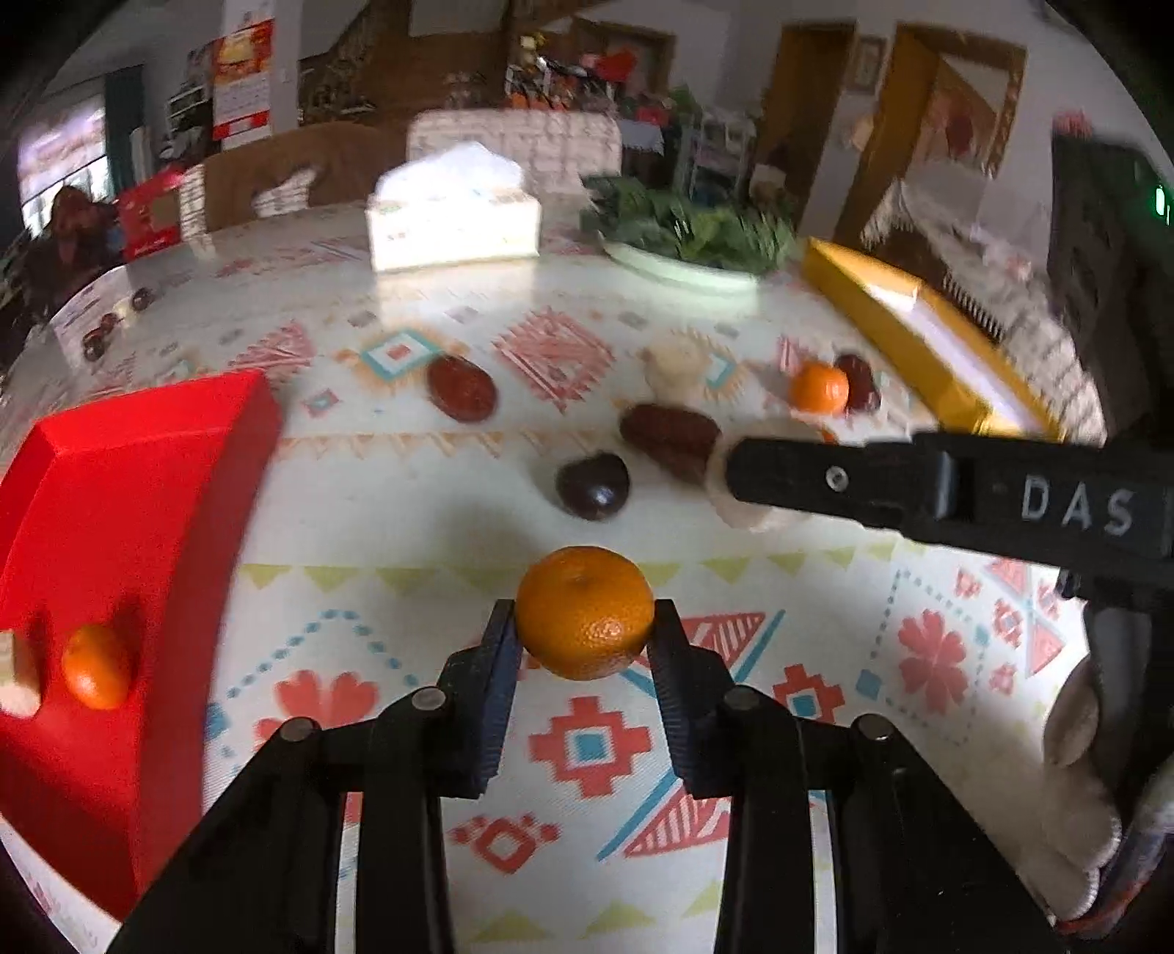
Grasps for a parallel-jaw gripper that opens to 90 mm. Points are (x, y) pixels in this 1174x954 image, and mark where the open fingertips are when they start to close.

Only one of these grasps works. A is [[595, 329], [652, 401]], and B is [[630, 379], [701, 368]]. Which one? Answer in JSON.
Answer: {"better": "B", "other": "slips"}

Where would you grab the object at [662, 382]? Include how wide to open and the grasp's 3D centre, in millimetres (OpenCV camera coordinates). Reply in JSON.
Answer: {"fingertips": [[627, 365], [719, 395]], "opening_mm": 55, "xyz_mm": [49, -64, 243]}

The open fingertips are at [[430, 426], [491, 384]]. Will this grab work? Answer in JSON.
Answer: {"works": true}

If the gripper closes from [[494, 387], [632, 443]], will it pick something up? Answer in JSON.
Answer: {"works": false, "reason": "finger_hits_object"}

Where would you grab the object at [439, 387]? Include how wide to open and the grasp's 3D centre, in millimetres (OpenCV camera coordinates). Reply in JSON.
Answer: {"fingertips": [[407, 375], [521, 430]], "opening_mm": 75, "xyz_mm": [-61, -46, 210]}

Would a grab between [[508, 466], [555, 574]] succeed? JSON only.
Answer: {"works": false, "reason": "misses"}

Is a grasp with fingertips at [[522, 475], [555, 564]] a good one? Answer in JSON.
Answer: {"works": false, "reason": "slips"}

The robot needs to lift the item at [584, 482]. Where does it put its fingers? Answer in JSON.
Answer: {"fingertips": [[523, 521], [655, 489]]}

